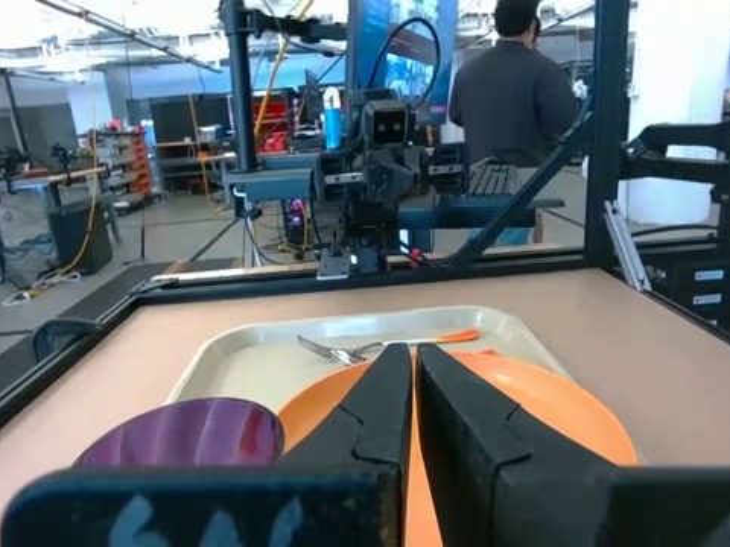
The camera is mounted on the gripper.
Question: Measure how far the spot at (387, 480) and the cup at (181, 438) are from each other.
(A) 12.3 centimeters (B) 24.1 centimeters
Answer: B

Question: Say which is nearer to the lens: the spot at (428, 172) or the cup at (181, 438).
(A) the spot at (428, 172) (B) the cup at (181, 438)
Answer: B

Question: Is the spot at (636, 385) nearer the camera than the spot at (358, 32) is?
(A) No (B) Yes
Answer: B

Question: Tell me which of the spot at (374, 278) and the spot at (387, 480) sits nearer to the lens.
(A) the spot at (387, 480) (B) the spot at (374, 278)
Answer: A

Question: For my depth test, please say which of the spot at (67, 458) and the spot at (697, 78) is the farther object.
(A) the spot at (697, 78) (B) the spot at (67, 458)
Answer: A

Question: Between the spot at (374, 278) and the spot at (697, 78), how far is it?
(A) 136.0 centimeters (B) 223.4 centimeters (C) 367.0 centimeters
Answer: C

